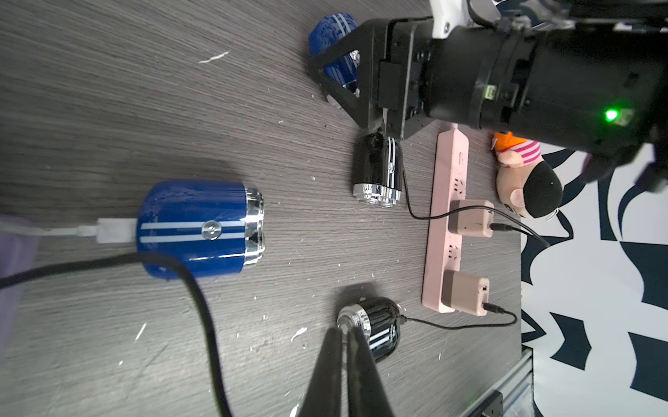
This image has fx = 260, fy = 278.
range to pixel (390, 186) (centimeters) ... 25.3
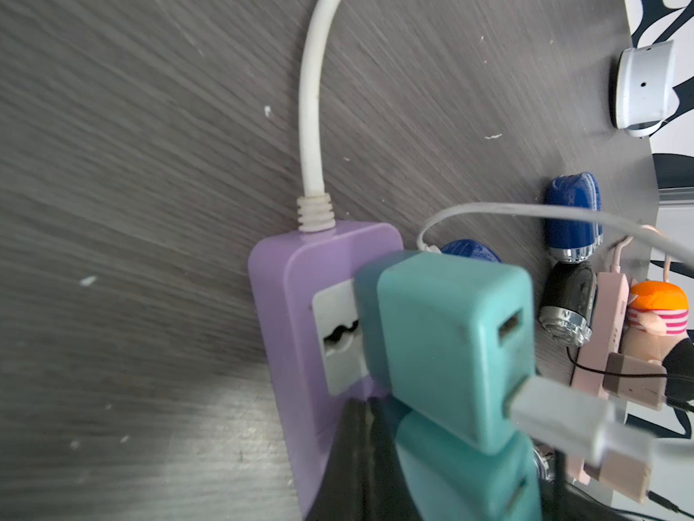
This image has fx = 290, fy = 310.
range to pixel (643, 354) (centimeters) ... 44.8
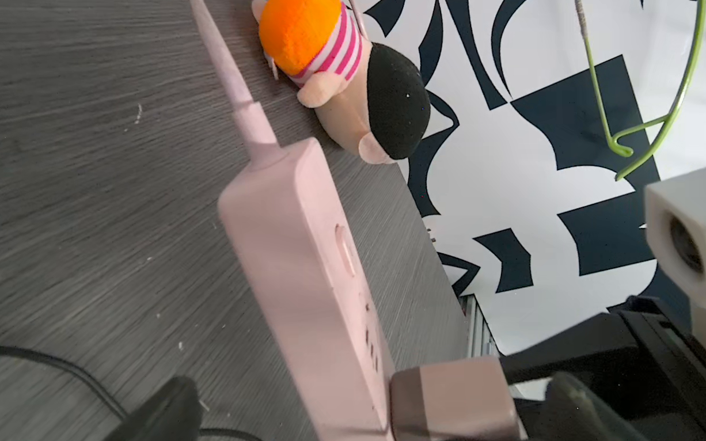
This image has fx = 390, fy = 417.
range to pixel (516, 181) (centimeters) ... 52.3
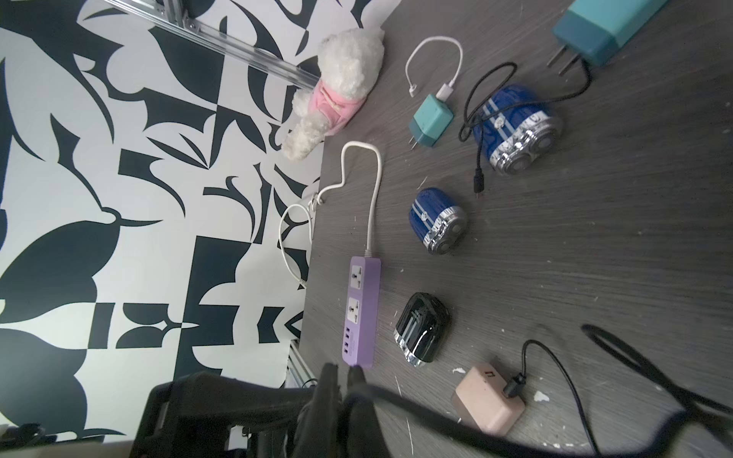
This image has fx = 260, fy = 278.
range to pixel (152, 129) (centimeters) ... 62.1
